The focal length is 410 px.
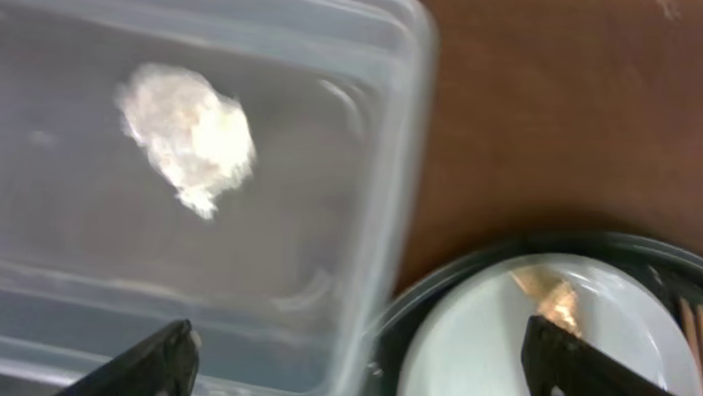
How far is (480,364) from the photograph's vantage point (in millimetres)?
265

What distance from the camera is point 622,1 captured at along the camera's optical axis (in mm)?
278

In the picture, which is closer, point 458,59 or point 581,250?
point 581,250

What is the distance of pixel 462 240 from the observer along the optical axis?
10.78 inches

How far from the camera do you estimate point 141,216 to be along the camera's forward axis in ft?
0.88

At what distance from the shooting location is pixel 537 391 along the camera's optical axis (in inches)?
3.42

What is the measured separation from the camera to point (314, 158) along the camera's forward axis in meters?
0.27

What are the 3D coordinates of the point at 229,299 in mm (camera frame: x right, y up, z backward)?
(-80, -66, -266)

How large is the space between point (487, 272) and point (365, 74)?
0.494 feet

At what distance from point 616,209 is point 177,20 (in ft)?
1.06

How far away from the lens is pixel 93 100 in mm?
270

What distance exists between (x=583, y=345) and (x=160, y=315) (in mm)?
259

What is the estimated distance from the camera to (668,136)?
277mm

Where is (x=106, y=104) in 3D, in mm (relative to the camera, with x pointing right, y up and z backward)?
(-161, 62, -269)

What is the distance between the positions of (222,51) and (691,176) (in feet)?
1.10

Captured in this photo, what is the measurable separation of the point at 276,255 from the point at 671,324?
25.8 cm

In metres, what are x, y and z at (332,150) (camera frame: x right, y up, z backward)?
(-0.012, 0.031, -0.269)

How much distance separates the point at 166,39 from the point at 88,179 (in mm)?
106

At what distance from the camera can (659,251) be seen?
251 mm
